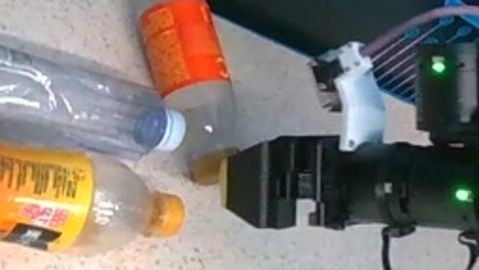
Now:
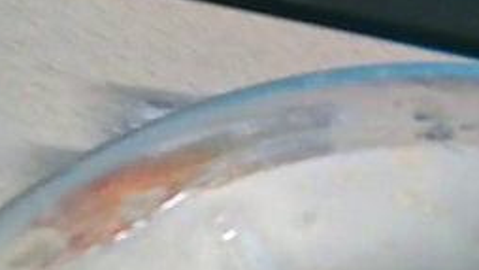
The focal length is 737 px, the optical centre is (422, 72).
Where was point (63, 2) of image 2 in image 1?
out of view
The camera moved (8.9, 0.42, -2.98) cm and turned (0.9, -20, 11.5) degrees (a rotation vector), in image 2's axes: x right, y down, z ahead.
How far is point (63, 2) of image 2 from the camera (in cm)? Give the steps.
In image 1: out of view, so can't triangulate
Depth by eye ≈ 61.6 cm
